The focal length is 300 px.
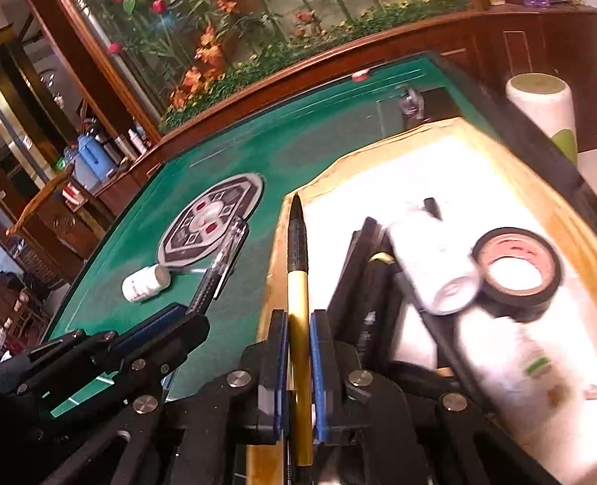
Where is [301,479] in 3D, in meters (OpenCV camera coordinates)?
(0.001, 0.090, 0.090)

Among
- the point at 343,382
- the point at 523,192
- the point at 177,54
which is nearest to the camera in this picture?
the point at 343,382

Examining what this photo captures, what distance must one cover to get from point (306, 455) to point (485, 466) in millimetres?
67

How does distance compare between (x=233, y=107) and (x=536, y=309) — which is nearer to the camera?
(x=536, y=309)

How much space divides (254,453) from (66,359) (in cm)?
10.6

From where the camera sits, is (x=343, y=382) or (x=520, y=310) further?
(x=520, y=310)

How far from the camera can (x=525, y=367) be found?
95mm

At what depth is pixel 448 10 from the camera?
886mm

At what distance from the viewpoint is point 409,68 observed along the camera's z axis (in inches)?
20.08

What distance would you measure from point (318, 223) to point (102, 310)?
36.9cm

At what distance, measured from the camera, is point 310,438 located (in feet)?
0.317

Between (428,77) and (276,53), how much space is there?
1025 mm

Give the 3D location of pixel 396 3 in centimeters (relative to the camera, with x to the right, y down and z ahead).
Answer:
(42.8, -103.9, 96.3)

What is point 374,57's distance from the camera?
3.522 feet

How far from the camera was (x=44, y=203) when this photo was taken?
3.188 feet

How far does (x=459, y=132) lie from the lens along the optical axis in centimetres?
22.9

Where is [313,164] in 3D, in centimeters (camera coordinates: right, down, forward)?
(2.0, -10.2, 38.8)

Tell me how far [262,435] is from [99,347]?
0.379 feet

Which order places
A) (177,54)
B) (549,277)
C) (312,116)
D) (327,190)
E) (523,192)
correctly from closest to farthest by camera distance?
1. (549,277)
2. (523,192)
3. (327,190)
4. (312,116)
5. (177,54)

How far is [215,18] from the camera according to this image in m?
1.092

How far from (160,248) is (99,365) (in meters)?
0.332

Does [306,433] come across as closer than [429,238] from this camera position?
Yes

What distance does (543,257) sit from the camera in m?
0.136
